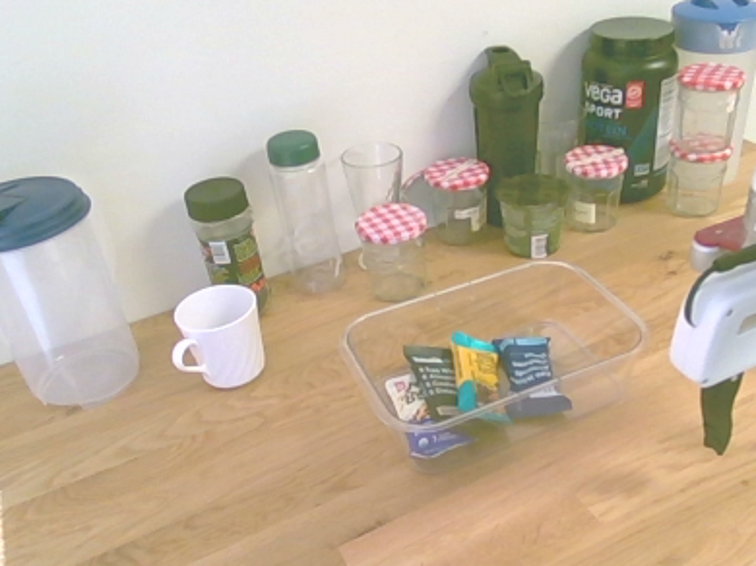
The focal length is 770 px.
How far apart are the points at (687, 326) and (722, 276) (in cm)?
4.3
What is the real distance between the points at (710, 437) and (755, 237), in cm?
18.1
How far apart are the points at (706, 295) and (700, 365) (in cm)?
5.0
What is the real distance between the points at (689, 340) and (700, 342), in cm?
1.1
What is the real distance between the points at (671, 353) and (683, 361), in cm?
1.2
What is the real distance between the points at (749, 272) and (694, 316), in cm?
4.8
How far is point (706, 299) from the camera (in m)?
0.517
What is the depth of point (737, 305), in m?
0.513
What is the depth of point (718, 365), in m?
0.539
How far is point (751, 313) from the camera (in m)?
0.530
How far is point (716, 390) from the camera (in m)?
0.587
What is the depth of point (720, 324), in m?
0.516
